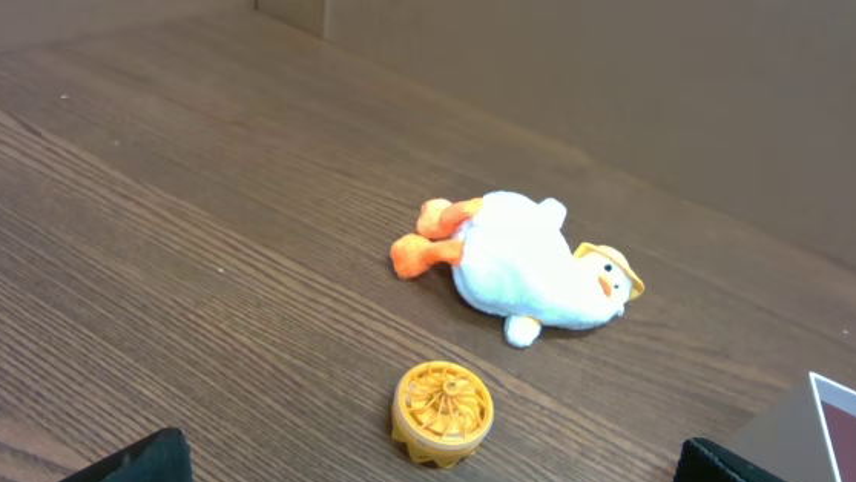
Is the statement 'the white plush duck is to the right of the gripper, as the camera sees it' true or false?
=> True
Which side of the gripper, right or left, faces toward the white plush duck in the camera image?
=> Right
